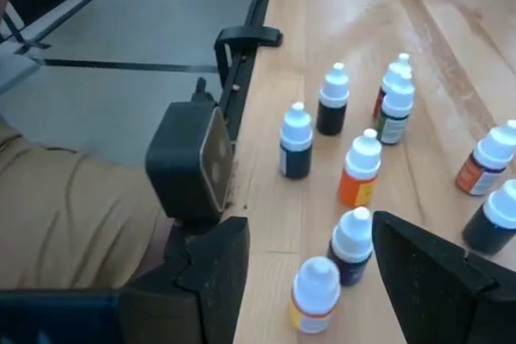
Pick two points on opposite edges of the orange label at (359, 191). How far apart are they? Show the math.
Actual span ≈ 1.8 cm
Endpoints: (338, 187), (372, 194)
Span in the image = √((372 − 338)² + (194 − 187)²) = 35 px
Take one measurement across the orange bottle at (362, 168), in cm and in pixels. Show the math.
Actual span ≈ 1.6 cm
Endpoints: (345, 164), (377, 172)
Span in the image = √((377 − 345)² + (172 − 164)²) = 33 px
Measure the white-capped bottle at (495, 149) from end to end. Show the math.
Actual span ≈ 4.7 cm
Endpoints: (467, 192), (515, 121)
Span in the image = √((515 − 467)² + (192 − 121)²) = 86 px
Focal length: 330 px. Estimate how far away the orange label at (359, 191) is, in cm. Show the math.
Distance from the camera = focal length × actual span ÷ span in the image = 330 × 1.8 ÷ 35 = 17.0 cm
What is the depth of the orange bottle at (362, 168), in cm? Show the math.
Distance from the camera = focal length × actual span ÷ span in the image = 330 × 1.6 ÷ 33 = 16.0 cm
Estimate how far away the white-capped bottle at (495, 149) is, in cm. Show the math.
Distance from the camera = focal length × actual span ÷ span in the image = 330 × 4.7 ÷ 86 = 18.0 cm
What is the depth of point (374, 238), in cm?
10.8
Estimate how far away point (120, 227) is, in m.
0.421
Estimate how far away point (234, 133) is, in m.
0.228
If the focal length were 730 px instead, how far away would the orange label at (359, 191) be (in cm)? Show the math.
Distance from the camera = focal length × actual span ÷ span in the image = 730 × 1.8 ÷ 35 = 37.5 cm
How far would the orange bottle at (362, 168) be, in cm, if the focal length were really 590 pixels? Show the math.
Distance from the camera = focal length × actual span ÷ span in the image = 590 × 1.6 ÷ 33 = 28.6 cm
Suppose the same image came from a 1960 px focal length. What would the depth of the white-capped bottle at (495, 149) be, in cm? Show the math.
Distance from the camera = focal length × actual span ÷ span in the image = 1960 × 4.7 ÷ 86 = 107.1 cm
